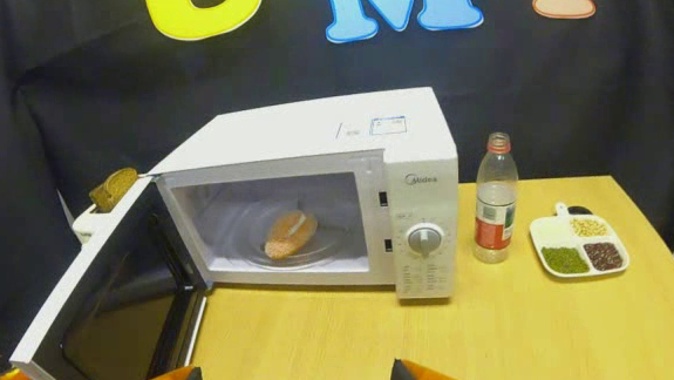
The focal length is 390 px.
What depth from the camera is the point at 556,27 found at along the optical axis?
0.674 meters

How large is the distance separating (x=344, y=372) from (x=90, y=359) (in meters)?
0.292

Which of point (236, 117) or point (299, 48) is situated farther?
point (299, 48)

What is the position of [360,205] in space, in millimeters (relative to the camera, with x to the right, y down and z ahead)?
(30, 22, 471)

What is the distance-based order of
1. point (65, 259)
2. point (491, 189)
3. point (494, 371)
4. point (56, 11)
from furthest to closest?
1. point (65, 259)
2. point (56, 11)
3. point (491, 189)
4. point (494, 371)

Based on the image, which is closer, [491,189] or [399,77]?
[491,189]

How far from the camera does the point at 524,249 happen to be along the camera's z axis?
549 mm

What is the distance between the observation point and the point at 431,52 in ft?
2.486

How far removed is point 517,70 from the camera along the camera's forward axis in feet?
2.431

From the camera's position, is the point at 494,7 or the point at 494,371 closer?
the point at 494,371

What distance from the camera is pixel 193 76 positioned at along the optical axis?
816 millimetres

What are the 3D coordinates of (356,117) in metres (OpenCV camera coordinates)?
(0.030, -0.118, 0.531)

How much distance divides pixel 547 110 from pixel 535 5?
0.926ft

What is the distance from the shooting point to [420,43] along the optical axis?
752 millimetres

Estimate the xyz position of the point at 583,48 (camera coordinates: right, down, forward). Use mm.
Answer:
(588, -383, 679)

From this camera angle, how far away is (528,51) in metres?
0.715

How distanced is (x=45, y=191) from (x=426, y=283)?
3.289 ft

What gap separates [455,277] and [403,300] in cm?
8.2

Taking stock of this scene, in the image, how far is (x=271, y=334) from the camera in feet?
1.572

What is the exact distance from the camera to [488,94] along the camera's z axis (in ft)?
2.551

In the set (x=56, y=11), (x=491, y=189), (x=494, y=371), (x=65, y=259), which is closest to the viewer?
(x=494, y=371)

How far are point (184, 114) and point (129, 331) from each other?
67.4 cm

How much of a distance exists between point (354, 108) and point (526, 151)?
1.623 ft
